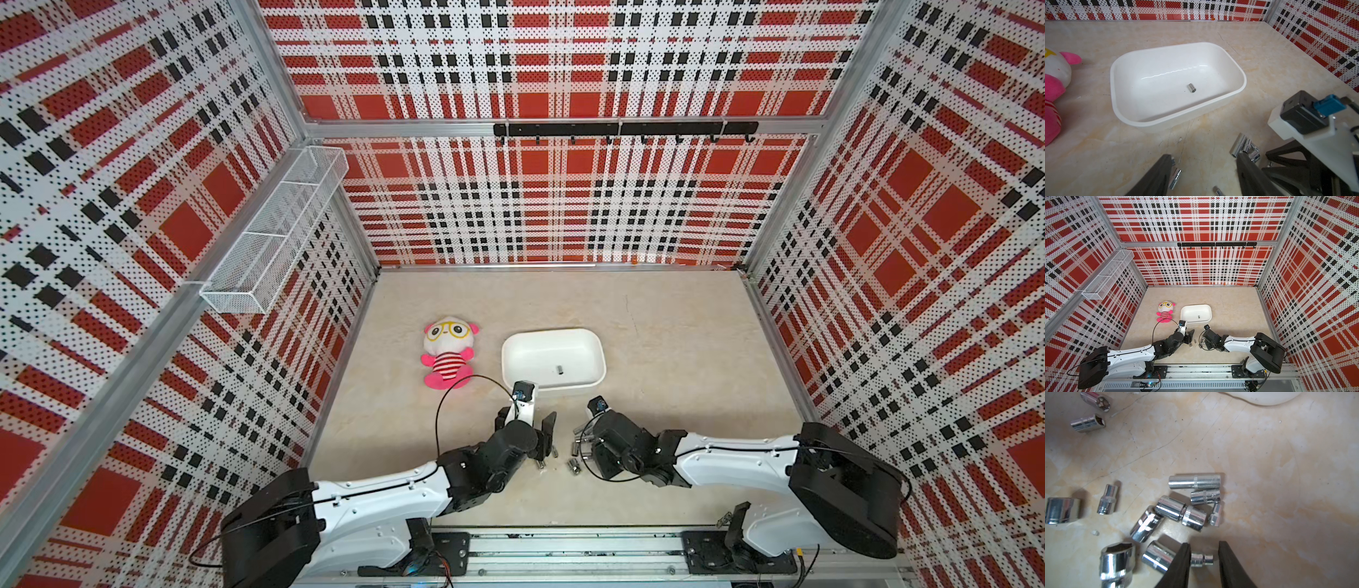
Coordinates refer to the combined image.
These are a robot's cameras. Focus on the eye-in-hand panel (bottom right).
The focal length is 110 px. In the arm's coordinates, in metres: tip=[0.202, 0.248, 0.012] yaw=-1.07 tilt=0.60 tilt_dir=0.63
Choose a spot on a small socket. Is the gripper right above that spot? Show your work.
Small socket: at (1202, 558)
Going straight down, the gripper lands at: (1204, 548)
Error right in the picture ≈ -0.002 m
Error up in the picture ≈ -0.007 m
Picture right, in the arm's axes = (cos(yaw), sin(yaw)) = (cos(-1.07), sin(-1.07)) = (0.480, -0.877)
Picture up, in the arm's axes = (-sin(yaw), cos(yaw)) = (0.877, 0.480)
Move = error right × picture right + error up × picture up = -0.002 × (0.480, -0.877) + (-0.007) × (0.877, 0.480) = (-0.007, -0.002) m
Goal = tip + move = (0.202, 0.248) + (-0.007, -0.002) = (0.195, 0.246) m
Length of the move = √((-0.007)² + (-0.002)²) = 0.007 m
Lined up (within 0.02 m)? 0.007 < 0.02, so yes
